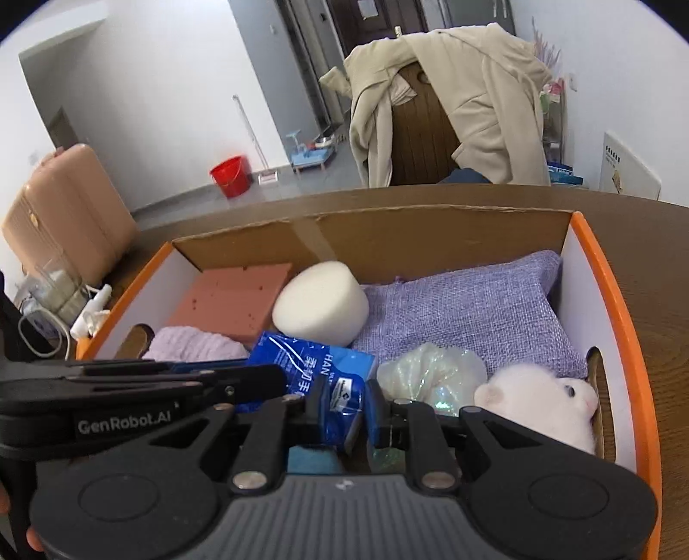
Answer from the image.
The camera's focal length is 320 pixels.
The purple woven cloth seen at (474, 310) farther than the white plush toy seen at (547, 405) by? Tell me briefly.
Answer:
Around 5.4 cm deeper.
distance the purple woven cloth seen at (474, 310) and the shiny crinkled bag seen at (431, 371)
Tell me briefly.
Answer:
4.7 cm or so.
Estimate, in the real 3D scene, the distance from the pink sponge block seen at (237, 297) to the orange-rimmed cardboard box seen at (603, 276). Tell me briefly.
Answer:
Straight line: 23.5 cm.
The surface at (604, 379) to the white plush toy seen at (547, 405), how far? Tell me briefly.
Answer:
Estimated: 3.7 cm.
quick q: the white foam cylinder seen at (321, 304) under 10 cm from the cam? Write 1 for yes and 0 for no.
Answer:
0
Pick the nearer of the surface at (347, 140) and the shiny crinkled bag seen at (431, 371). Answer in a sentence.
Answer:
The shiny crinkled bag seen at (431, 371) is nearer.
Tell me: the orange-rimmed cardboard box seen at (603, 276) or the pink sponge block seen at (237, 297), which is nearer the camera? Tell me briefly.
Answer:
the orange-rimmed cardboard box
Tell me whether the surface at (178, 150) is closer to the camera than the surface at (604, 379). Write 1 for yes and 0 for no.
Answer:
0
